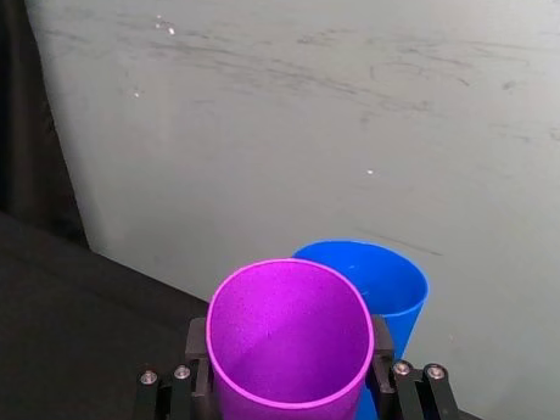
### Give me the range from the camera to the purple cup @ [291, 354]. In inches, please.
7.0 in.

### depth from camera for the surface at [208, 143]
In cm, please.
73.2 cm.

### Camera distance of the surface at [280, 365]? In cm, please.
18.1 cm.

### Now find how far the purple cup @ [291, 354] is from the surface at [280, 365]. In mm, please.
7 mm.

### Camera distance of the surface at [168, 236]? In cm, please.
89.2 cm.

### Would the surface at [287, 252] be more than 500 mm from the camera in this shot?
Yes.

